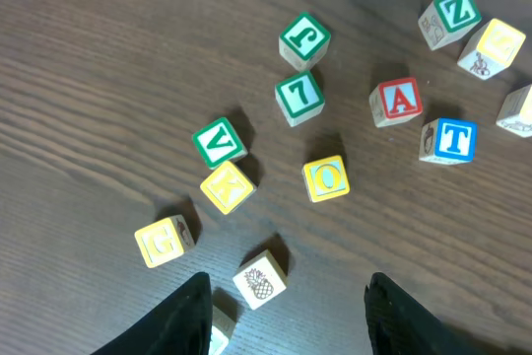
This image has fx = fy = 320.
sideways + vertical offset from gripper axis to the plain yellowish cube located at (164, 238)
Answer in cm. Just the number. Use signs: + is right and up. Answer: [-9.1, -7.4]
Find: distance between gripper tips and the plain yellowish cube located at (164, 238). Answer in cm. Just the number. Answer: 17.1
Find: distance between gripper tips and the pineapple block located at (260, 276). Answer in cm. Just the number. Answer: 14.9
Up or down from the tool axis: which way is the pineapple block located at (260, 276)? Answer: down
